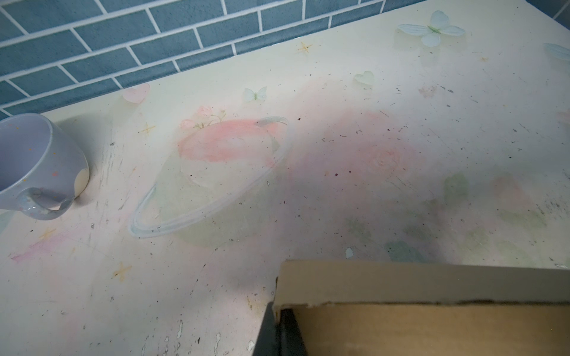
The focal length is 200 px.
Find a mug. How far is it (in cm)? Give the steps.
Pixel: (44, 168)
Opposite edges: (44, 117), (44, 219)
Size in pixels = 219 − 117 = 102 px
Actual size ≈ 13.1 cm
Distance from the camera = focal length × actual size ÷ size in pixels = 200 × 13.1 ÷ 102 = 25.7 cm
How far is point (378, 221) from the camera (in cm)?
25.7
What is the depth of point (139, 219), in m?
0.284
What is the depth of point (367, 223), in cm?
25.7
